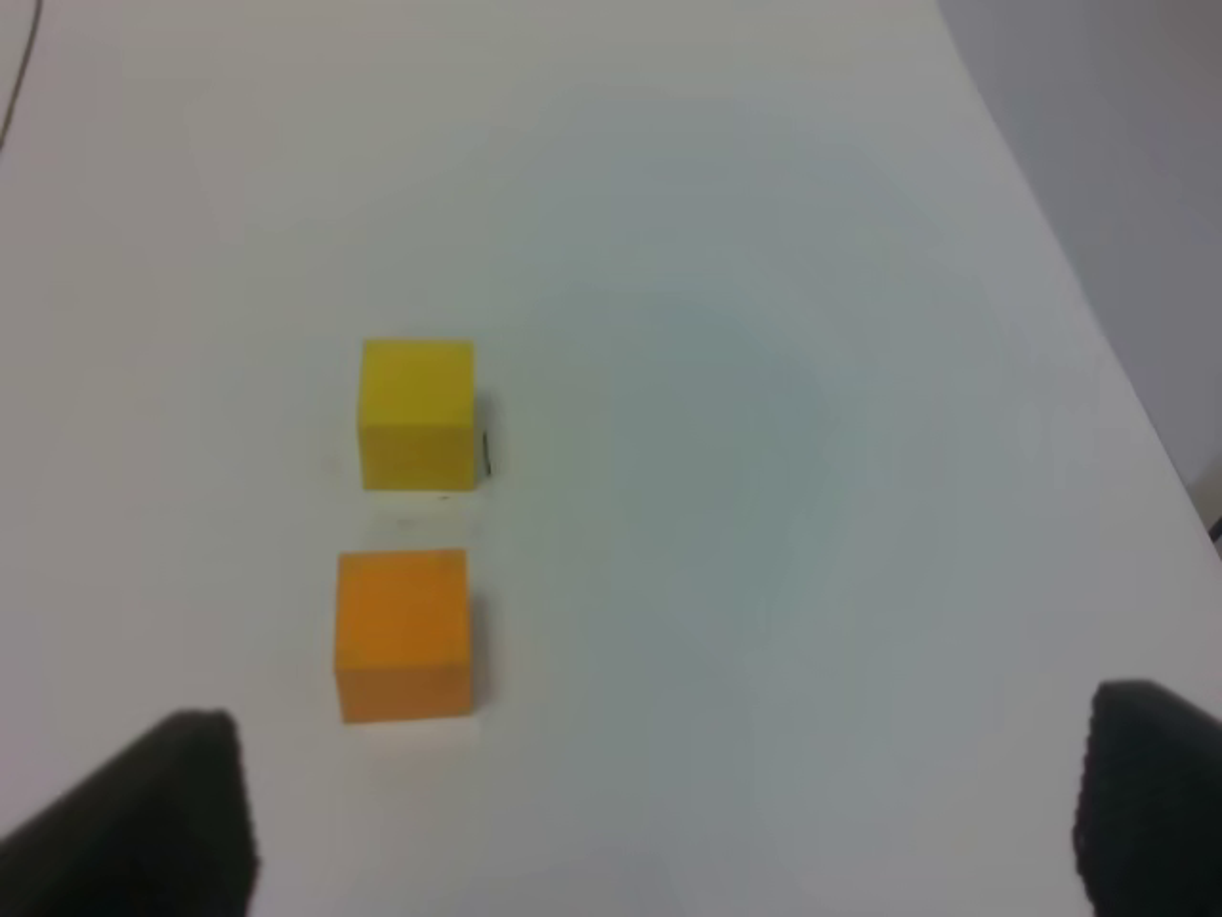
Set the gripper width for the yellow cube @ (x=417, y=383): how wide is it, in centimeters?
3.9cm

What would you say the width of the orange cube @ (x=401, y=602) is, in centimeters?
4.0cm

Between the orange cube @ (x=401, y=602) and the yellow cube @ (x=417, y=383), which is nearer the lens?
the orange cube

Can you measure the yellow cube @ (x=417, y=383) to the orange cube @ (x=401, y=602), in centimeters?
9.1cm

